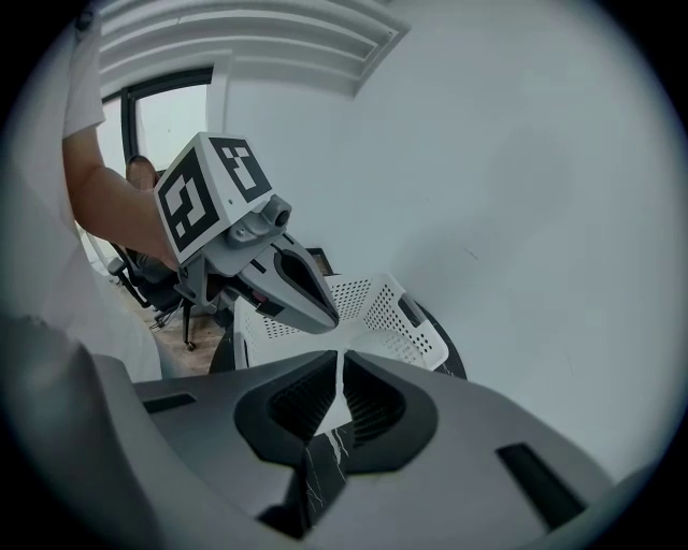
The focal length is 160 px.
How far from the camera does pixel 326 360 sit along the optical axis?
0.319ft

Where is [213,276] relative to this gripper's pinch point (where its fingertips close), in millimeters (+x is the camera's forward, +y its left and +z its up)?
(10, 106, 50)

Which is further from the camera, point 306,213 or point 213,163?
point 306,213

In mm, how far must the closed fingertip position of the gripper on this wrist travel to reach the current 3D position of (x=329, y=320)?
47

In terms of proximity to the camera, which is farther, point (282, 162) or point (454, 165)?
point (282, 162)

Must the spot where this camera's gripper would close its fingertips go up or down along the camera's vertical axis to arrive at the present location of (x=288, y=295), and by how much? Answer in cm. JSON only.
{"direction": "up", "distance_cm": 3.4}

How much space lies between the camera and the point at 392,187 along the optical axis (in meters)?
0.741

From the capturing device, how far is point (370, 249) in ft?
3.130

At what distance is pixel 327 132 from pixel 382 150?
0.614 m

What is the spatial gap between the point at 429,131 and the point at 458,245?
48.5cm

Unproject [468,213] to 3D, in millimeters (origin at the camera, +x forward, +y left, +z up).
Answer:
(449, -408, 200)

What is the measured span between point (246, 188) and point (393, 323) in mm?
400

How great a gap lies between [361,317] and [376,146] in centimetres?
93.0

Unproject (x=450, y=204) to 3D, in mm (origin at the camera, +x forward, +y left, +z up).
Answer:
(499, -378, 247)

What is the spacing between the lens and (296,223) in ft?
4.892

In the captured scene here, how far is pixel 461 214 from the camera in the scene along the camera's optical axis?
47.0cm

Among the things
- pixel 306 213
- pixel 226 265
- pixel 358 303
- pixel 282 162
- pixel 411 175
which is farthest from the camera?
pixel 306 213

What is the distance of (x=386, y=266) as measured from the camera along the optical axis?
841 millimetres

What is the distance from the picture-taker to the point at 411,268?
69.8cm

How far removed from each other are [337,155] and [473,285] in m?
1.362

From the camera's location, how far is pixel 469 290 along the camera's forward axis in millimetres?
472

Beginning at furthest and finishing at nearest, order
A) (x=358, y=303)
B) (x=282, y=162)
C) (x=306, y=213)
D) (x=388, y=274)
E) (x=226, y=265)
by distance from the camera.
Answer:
1. (x=306, y=213)
2. (x=282, y=162)
3. (x=358, y=303)
4. (x=388, y=274)
5. (x=226, y=265)

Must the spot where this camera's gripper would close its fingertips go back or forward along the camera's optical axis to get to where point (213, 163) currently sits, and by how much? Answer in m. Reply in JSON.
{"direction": "back", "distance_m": 0.037}

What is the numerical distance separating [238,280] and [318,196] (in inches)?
57.01

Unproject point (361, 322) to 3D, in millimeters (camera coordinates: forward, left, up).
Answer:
(515, -52, -161)

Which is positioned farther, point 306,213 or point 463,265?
point 306,213

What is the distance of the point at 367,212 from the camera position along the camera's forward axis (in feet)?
3.117
